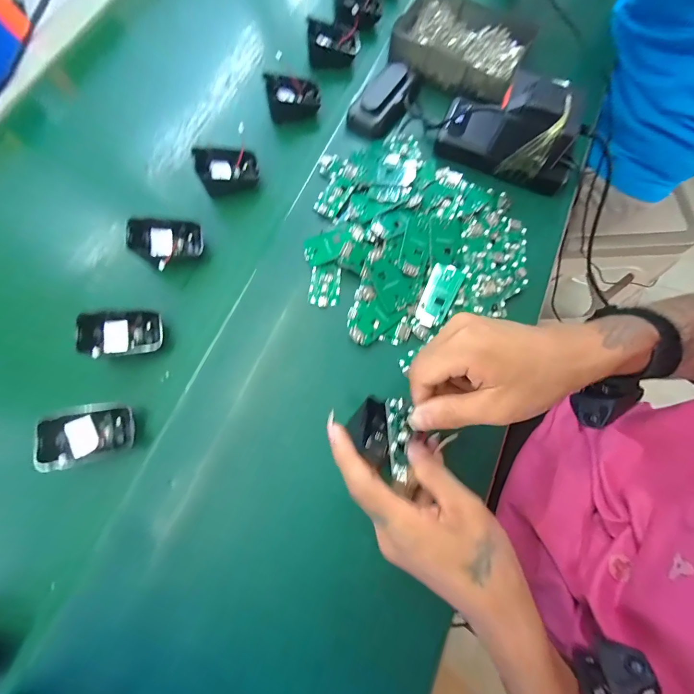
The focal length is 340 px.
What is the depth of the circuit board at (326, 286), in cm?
35.4
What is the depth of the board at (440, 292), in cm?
34.2
